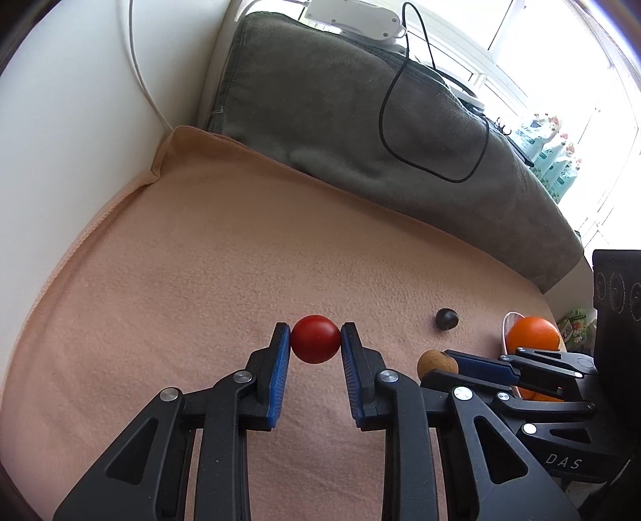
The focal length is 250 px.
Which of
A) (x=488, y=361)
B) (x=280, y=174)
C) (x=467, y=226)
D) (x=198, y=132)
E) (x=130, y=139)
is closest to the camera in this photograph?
(x=488, y=361)

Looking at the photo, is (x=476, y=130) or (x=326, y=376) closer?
(x=326, y=376)

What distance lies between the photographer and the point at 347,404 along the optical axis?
141 millimetres

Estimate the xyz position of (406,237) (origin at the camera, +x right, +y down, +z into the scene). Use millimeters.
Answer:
(118, -39, 308)

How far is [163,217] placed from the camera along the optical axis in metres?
0.18

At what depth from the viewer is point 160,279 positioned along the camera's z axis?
14.7 centimetres

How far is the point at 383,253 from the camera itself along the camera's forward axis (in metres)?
0.27

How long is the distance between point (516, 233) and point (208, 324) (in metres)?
0.47

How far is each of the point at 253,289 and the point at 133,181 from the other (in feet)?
0.54

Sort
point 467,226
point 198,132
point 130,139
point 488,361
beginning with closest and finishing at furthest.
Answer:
point 488,361 < point 130,139 < point 198,132 < point 467,226

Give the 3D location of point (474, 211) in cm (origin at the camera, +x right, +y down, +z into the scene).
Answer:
(22.7, -8.0, 29.6)

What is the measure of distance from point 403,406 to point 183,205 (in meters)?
0.23

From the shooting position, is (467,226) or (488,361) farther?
(467,226)

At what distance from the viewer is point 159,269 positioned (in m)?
0.15

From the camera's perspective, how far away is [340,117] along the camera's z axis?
0.814 ft

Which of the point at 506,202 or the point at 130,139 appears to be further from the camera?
the point at 506,202

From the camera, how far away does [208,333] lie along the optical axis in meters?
0.14

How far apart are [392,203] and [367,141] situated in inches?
3.48

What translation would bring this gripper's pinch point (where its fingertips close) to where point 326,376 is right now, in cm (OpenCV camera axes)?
(0.7, 3.7, 2.0)

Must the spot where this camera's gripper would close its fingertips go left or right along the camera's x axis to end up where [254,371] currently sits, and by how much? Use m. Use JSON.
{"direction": "left", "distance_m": 0.023}

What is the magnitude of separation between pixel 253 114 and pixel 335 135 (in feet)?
0.34

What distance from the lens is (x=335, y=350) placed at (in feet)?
0.38

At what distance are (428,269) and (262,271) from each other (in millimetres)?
204

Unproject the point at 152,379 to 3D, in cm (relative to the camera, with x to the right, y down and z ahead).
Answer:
(-9.1, 6.3, 10.4)

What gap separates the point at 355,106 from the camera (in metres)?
0.23

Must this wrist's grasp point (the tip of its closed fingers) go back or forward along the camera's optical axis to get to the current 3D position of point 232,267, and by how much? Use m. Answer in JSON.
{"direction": "forward", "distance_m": 0.049}

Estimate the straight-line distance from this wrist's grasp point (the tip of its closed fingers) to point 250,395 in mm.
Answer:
62
